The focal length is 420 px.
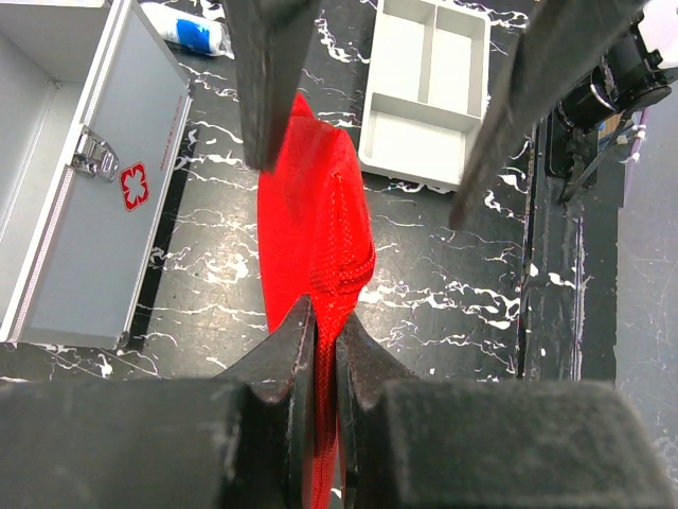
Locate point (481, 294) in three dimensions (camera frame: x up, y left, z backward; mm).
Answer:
(-42, -170, -469)

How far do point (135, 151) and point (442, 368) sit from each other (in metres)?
0.358

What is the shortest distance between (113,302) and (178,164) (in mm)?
172

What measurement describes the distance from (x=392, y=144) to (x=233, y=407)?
473mm

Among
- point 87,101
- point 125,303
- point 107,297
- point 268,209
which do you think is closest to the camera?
point 268,209

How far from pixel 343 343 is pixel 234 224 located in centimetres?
34.7

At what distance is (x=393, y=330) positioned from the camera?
440mm

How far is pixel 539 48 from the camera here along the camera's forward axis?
0.333 feet

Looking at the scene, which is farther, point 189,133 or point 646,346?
point 646,346

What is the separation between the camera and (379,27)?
479 mm

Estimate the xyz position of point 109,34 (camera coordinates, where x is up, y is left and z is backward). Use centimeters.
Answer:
(15.1, 15.1, -27.9)

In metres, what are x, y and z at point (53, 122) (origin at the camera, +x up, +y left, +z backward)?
(0.134, 0.277, -0.409)

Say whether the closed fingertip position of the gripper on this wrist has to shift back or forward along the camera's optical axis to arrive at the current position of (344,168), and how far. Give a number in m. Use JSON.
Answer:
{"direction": "back", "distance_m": 0.025}

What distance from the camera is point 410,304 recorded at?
0.450 m

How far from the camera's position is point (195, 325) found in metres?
0.402

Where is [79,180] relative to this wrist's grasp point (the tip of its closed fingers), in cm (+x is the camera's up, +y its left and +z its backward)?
(6.9, 16.1, -11.8)

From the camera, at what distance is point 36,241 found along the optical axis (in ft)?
0.797

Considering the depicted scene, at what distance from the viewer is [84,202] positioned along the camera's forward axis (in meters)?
0.275

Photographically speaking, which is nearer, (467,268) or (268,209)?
(268,209)

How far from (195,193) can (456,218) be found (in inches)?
13.61

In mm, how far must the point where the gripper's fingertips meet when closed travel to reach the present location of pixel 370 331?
295

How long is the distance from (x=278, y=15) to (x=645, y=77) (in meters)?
0.463

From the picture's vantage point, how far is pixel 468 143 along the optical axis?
49.0cm

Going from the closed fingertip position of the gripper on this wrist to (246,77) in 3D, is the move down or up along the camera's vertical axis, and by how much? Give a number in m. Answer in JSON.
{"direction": "up", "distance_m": 0.073}

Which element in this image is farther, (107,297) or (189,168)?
(189,168)

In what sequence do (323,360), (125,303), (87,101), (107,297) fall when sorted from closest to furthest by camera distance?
(323,360) < (87,101) < (107,297) < (125,303)

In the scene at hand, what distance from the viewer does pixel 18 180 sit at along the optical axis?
38.9 cm
